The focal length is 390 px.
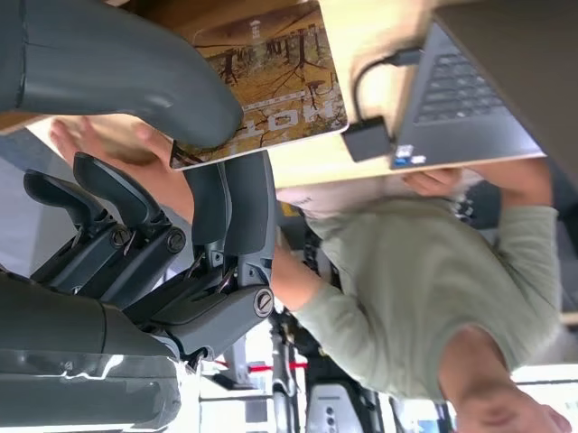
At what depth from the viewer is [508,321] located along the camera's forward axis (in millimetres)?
590

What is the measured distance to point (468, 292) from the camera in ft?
1.998

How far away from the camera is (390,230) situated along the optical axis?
68.8 centimetres

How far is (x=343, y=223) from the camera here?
735 millimetres

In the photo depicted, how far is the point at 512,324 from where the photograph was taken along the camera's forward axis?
0.590 metres

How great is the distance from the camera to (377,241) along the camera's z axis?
2.268 feet

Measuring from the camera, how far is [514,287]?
61.1 centimetres
